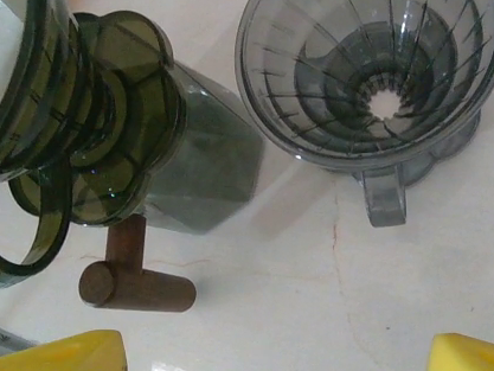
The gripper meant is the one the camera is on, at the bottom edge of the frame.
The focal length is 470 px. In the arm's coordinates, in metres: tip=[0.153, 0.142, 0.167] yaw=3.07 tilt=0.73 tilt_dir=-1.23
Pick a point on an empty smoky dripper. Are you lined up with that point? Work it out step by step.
Empty smoky dripper: at (378, 46)
Spot straight below the gripper: (377, 309)
Gap right in the image ≈ 0.010 m
Gap up in the image ≈ 0.130 m
Image right, in the arm's axes = (cos(yaw), sin(yaw)) = (cos(3.07), sin(3.07)) = (-0.997, 0.072)
Image up, in the arm's axes = (-sin(yaw), cos(yaw)) = (-0.072, -0.997)
Move = gap right * image right + gap up * image up = 0.010 * (-0.997, 0.072) + 0.130 * (-0.072, -0.997) = (-0.019, -0.129) m
New position = tip + move = (0.153, 0.142) + (-0.019, -0.129) = (0.134, 0.013) m
Distance to move = sqrt((-0.019)^2 + (-0.129)^2) = 0.130 m
Lined up (within 0.02 m)? 0.130 >= 0.02, so no
